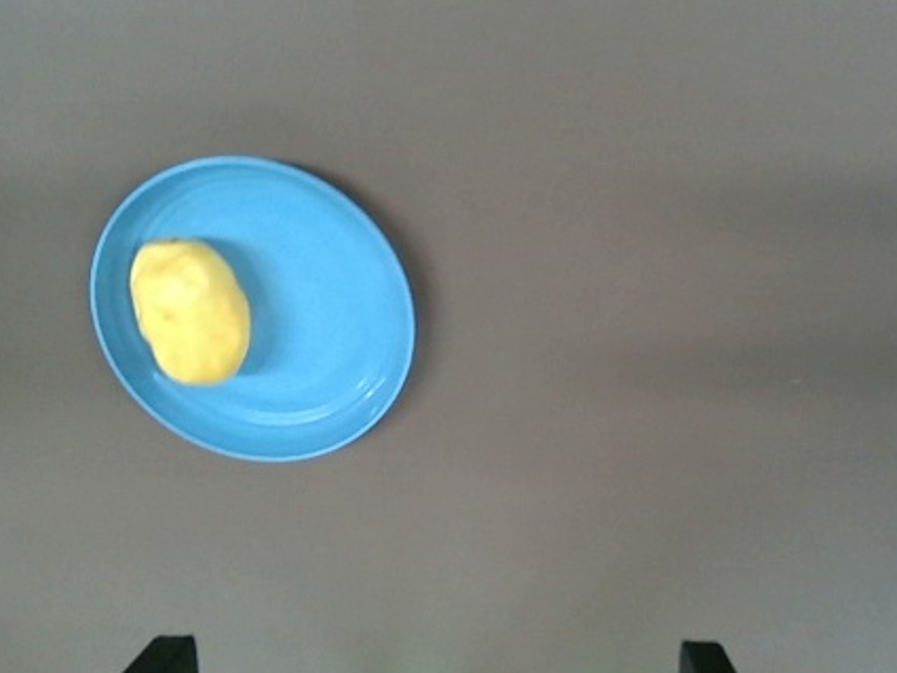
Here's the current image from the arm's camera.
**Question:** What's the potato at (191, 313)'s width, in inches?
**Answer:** around 2.5 in

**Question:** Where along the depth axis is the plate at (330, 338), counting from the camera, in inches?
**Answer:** around 20.4 in

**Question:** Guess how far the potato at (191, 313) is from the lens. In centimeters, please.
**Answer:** around 46.4 cm

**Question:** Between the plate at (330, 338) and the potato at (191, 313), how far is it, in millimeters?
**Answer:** around 88 mm

